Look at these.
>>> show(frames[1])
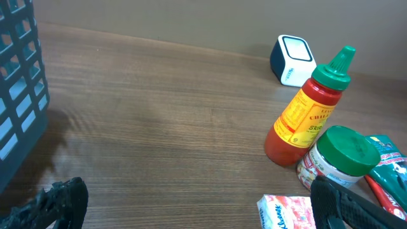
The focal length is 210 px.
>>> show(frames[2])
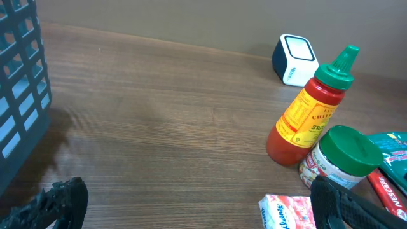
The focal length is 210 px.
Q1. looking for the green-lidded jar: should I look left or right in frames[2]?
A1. right

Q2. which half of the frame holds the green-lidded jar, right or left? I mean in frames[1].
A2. right

